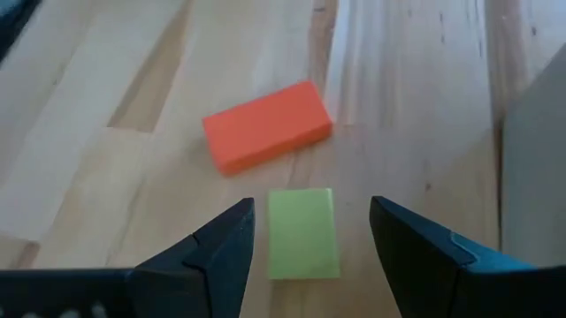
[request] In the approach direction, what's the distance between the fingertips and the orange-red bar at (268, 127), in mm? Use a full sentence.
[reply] The orange-red bar at (268, 127) lies ahead of the gripper tips, along the gripper axis, by 43 mm.
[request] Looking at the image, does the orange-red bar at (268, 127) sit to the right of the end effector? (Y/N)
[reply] N
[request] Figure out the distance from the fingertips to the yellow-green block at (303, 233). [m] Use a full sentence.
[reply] Distance from the claw tips to the yellow-green block at (303, 233) is estimated at 0.016 m.
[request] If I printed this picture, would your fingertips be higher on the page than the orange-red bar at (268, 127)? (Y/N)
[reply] N.
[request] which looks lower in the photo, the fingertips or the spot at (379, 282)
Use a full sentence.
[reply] In the photo, the spot at (379, 282) appears lower than the fingertips.
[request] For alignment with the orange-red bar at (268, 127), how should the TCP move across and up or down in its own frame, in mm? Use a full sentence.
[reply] Move the gripper 20 mm to the left and 21 mm up.
